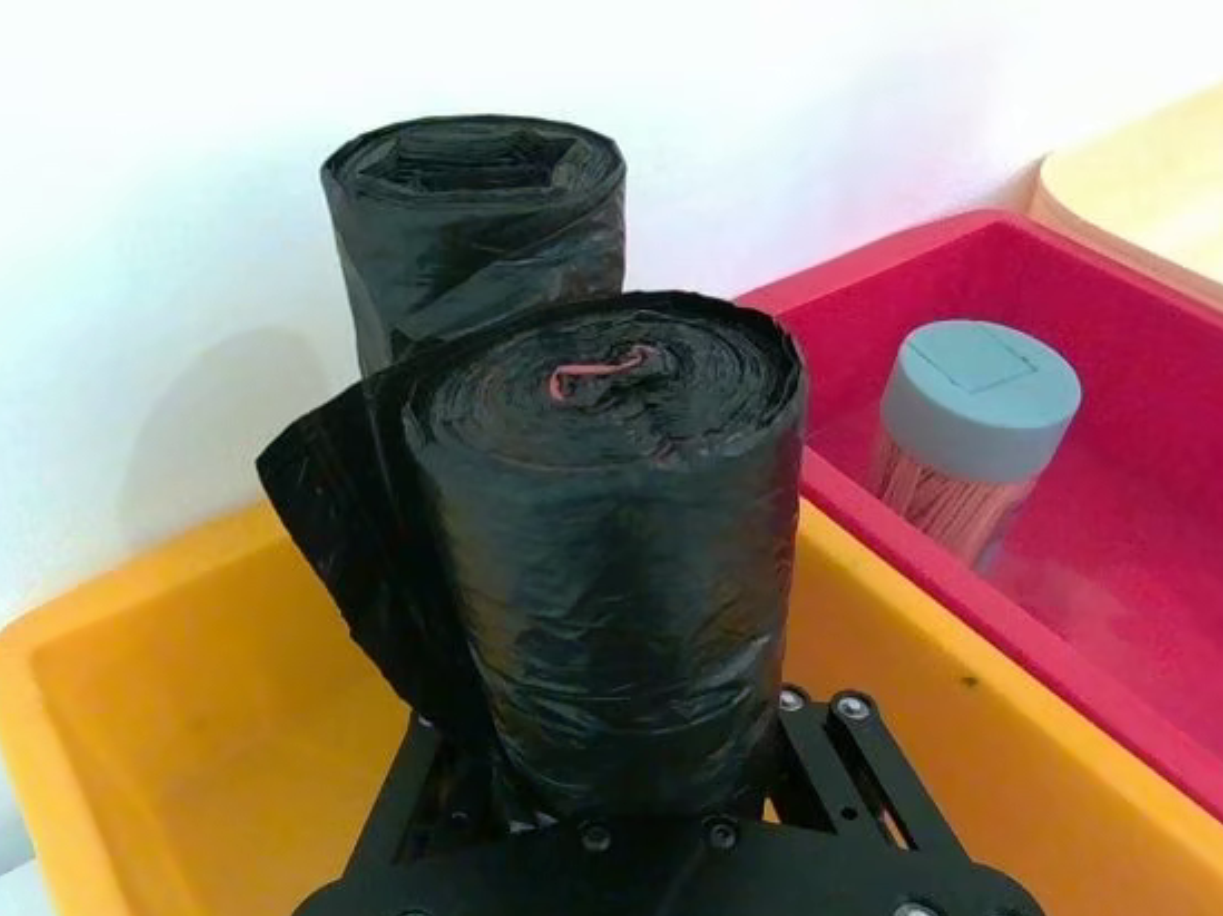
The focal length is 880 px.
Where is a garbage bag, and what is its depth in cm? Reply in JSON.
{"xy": [471, 221], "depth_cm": 12.5}
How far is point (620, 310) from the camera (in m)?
0.119
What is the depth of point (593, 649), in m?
0.106
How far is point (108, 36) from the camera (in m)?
0.136
